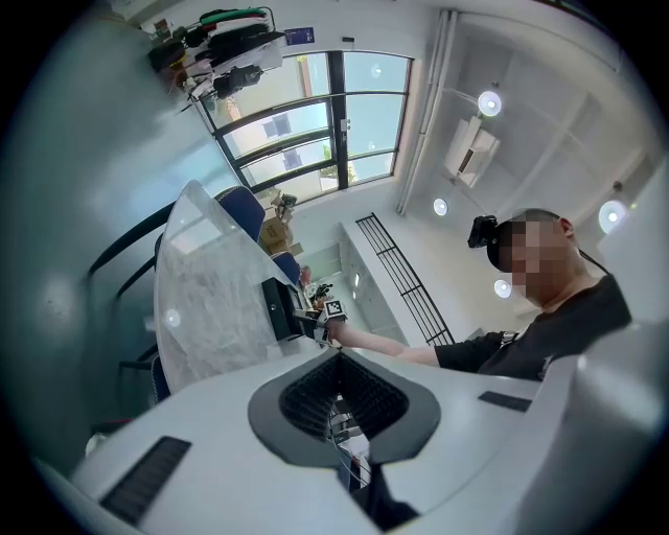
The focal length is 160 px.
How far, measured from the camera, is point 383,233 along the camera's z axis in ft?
17.187

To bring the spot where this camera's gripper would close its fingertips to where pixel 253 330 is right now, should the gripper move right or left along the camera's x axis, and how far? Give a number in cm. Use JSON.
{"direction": "left", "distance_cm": 23.5}

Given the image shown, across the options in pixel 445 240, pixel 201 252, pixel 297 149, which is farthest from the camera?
pixel 445 240

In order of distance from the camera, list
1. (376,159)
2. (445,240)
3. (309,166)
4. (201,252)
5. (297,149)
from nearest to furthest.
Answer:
1. (201,252)
2. (297,149)
3. (309,166)
4. (376,159)
5. (445,240)

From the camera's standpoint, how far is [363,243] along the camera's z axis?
5.130 metres

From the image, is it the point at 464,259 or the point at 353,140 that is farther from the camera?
the point at 464,259

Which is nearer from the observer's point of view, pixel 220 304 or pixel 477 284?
pixel 220 304

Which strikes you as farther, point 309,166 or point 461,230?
point 461,230

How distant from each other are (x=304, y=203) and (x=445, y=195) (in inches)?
182.37

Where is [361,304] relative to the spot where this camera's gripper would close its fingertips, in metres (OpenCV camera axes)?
(1.003, 1.378, 6.285)

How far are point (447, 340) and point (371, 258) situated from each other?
10.755 ft

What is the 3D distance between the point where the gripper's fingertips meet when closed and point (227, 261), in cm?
43.1

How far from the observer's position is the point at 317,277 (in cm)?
727.2

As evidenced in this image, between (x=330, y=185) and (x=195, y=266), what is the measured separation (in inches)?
188.27

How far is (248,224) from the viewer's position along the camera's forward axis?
659 mm

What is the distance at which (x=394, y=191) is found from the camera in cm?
503.6

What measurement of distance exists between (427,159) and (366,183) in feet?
6.598

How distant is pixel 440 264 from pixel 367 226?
108.35 inches

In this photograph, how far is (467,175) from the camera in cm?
297.6

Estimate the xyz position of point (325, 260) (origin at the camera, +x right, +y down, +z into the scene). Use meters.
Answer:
(-0.473, -0.399, 6.820)

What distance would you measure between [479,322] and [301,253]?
6.287 meters

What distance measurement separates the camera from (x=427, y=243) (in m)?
4.810

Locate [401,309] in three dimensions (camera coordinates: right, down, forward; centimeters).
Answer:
(183.2, 112.2, 419.7)

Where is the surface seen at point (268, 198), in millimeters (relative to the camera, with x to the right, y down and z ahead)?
(-1603, -1691, 3365)

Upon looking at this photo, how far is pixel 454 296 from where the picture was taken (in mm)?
4007

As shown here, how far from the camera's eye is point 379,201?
517.7 centimetres

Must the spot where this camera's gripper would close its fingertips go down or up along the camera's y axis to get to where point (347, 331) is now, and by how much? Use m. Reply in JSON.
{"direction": "down", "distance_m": 0.151}
